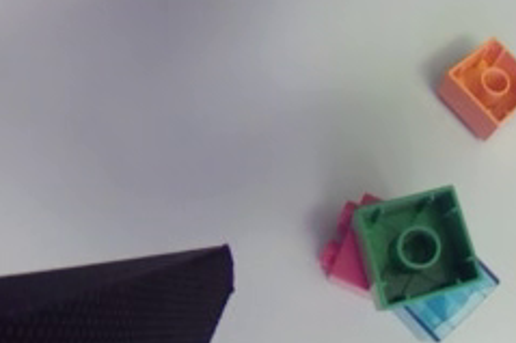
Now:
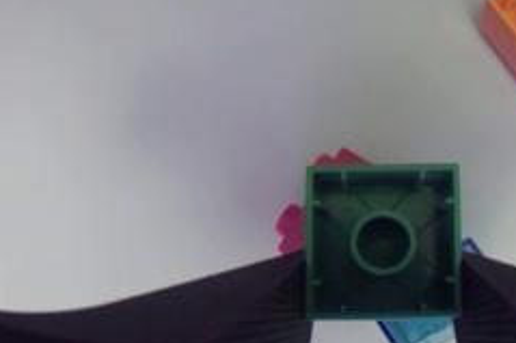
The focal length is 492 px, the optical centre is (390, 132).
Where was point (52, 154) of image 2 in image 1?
[82, 229]
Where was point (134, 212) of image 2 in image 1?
hidden
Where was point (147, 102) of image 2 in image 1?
[172, 176]
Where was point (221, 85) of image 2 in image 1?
[237, 157]
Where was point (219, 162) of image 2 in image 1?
[247, 221]
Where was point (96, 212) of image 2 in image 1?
hidden
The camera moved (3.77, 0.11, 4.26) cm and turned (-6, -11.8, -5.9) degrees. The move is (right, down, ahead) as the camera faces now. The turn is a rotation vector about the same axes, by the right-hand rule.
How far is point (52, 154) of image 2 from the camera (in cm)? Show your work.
Same point in image 1: (82, 229)
Lens distortion: too large to triangulate
Depth ~ 15.9 cm
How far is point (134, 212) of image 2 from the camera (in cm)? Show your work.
Same point in image 1: hidden, so can't triangulate
Depth ~ 15.3 cm
